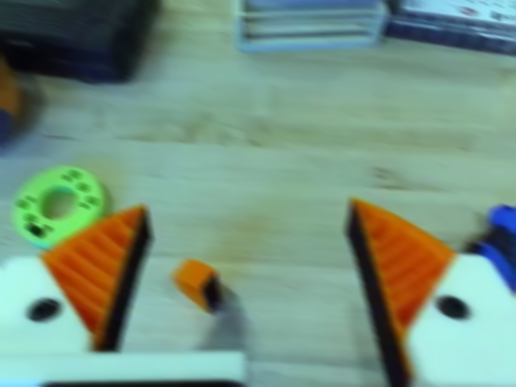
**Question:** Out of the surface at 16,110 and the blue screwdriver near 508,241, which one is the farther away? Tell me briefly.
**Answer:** Probably the surface at 16,110.

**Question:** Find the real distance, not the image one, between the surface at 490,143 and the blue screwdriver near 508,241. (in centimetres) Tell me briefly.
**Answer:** About 14cm.

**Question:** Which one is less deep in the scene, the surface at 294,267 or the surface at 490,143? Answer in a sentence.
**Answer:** The surface at 294,267 is closer.

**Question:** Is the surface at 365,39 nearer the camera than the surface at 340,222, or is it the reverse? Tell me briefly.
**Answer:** Should be the surface at 340,222.

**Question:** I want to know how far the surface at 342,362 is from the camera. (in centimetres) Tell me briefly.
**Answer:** Close to 37cm.

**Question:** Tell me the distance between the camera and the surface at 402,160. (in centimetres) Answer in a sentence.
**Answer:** The depth is 47cm.

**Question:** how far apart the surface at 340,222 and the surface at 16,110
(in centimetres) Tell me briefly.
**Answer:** 38cm or so.

